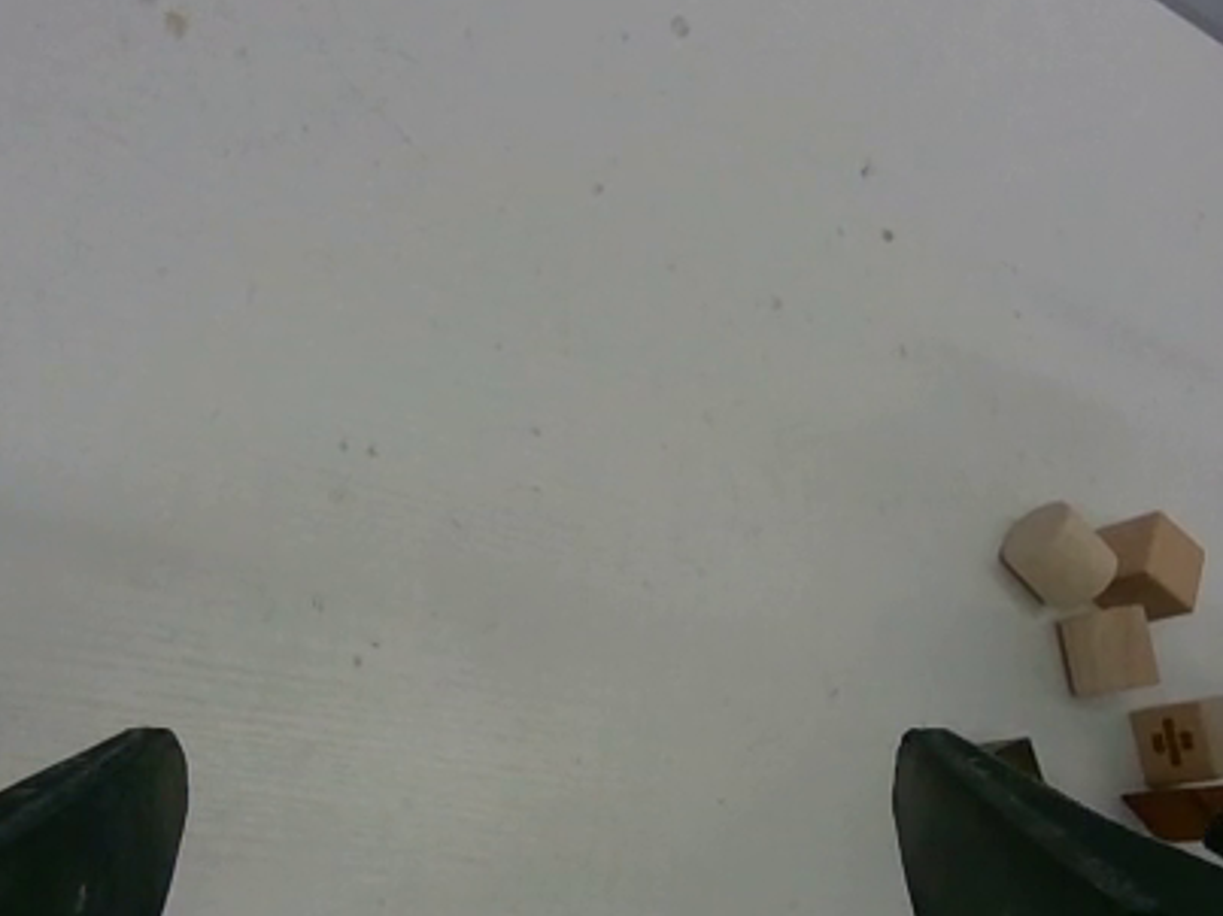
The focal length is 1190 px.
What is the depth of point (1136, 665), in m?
0.43
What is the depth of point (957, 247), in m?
0.46
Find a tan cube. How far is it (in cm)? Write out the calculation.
Position in the image: (1157, 574)
Opposite edges: (1148, 617), (1153, 514)
Apparent size = √((1153 - 1148)² + (617 - 514)²) = 103 px
Physical size ≈ 3.9 cm
Distance = focal length · physical size / apparent size = 1190 · 3.9 / 103 = 45.1 cm
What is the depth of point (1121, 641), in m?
0.43
